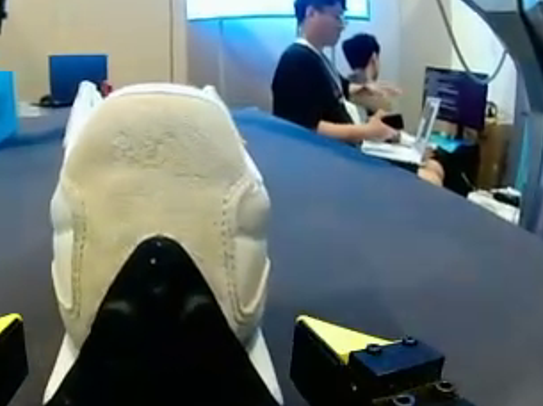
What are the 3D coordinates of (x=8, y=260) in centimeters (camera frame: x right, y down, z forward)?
(-17.9, 4.4, 21.3)

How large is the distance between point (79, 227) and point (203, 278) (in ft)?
0.122

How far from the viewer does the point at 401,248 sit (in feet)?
0.985

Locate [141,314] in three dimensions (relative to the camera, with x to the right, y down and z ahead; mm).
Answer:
(-32, 29, 89)

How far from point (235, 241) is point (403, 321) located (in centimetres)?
14.7

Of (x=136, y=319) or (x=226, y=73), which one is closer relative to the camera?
(x=136, y=319)

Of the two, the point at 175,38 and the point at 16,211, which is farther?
the point at 175,38

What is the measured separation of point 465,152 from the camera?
2.260 metres

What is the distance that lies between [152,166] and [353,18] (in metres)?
1.944

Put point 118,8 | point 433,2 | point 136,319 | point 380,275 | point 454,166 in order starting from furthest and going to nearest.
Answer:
1. point 433,2
2. point 454,166
3. point 118,8
4. point 380,275
5. point 136,319

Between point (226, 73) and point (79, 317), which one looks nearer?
point (79, 317)

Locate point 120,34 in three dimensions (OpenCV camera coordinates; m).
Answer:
(-0.926, -1.094, 2.106)

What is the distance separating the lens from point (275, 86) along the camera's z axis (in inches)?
58.28

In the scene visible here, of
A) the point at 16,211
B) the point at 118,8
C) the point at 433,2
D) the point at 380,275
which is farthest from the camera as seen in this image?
the point at 433,2

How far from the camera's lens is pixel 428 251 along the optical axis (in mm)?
297

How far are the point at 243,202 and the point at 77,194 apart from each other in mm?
47

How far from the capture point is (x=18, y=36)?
1.955 m

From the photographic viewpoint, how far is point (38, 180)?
381 millimetres

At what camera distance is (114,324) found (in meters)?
0.089

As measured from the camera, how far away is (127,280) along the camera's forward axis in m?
0.087

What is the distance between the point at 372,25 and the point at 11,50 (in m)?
2.530

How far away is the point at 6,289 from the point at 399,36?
9.291ft

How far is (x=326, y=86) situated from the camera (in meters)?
1.437
